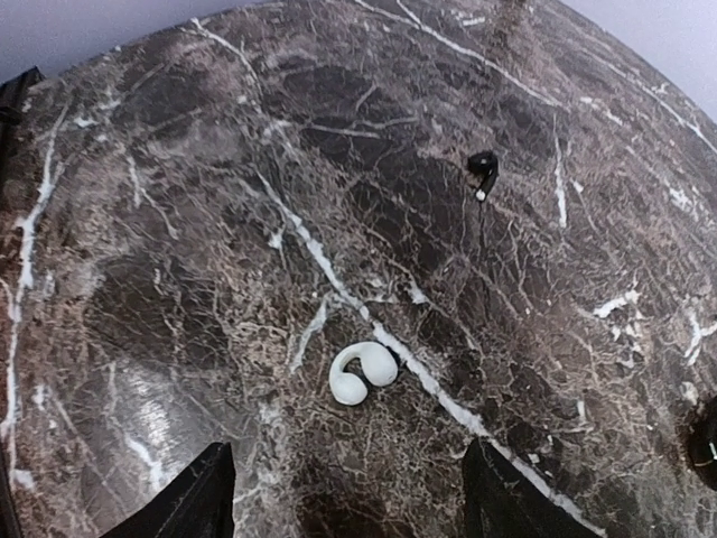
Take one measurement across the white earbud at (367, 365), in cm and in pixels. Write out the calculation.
True size: about 2.7 cm
Endpoints: (330, 389), (389, 352)
Size in pixels = sqrt((389 - 330)^2 + (389 - 352)^2) = 70 px
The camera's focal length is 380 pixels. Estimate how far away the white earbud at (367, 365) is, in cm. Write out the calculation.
Distance from the camera = focal length * true size / size in pixels = 380 * 2.7 / 70 = 14.7 cm
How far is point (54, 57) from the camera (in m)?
0.301
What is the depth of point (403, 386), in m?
0.150
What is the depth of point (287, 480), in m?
0.129
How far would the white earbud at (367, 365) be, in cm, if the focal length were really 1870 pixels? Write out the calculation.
Distance from the camera = focal length * true size / size in pixels = 1870 * 2.7 / 70 = 72.1 cm
